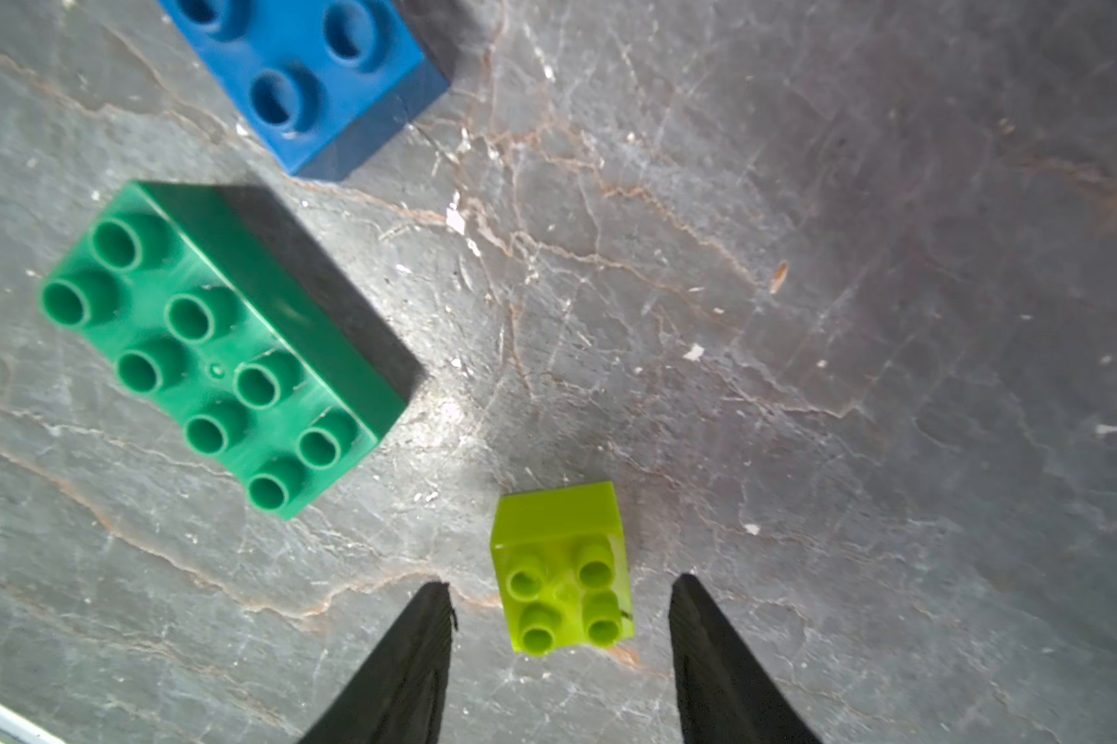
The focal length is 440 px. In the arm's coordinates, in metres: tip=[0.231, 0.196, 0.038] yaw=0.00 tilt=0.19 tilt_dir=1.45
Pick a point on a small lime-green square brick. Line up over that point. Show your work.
Small lime-green square brick: pixel (558, 539)
Spot straight below the gripper: (557, 592)
Error right in the image ≈ 0.001 m
Error up in the image ≈ 0.013 m
Image right, in the arm's axes = (cos(yaw), sin(yaw)) = (cos(0.00), sin(0.00)) = (1.000, 0.000)
Image up, in the arm's axes = (-sin(yaw), cos(yaw)) = (0.000, 1.000)
Move = error right × image right + error up × image up = 0.001 × (1.000, 0.000) + 0.013 × (0.000, 1.000) = (0.001, 0.013) m
Goal = tip + move = (0.231, 0.196) + (0.001, 0.013) = (0.232, 0.209) m
Length of the move = √(0.001² + 0.013²) = 0.013 m
Lined up to begin with (within 0.02 m)? 0.013 < 0.02, so yes
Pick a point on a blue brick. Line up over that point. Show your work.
Blue brick: pixel (320, 64)
Spot straight below the gripper: (557, 592)
Error right in the image ≈ -0.041 m
Error up in the image ≈ 0.101 m
Image right, in the arm's axes = (cos(yaw), sin(yaw)) = (cos(0.00), sin(0.00)) = (1.000, 0.000)
Image up, in the arm's axes = (-sin(yaw), cos(yaw)) = (0.000, 1.000)
Move = error right × image right + error up × image up = -0.041 × (1.000, 0.000) + 0.101 × (0.000, 1.000) = (-0.041, 0.101) m
Goal = tip + move = (0.231, 0.196) + (-0.041, 0.101) = (0.190, 0.297) m
Length of the move = √((-0.041)² + 0.101²) = 0.109 m
Lined up to begin with (within 0.02 m)? 0.109 ≥ 0.02, so no
